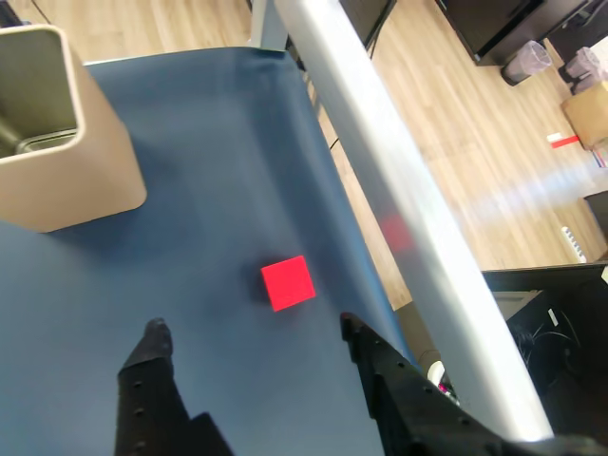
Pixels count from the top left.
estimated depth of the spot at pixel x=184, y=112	20 centimeters
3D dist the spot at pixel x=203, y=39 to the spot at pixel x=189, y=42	6 centimeters
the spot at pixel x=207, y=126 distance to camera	21 centimeters
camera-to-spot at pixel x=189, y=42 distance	94 centimeters
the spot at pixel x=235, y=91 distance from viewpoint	22 centimeters
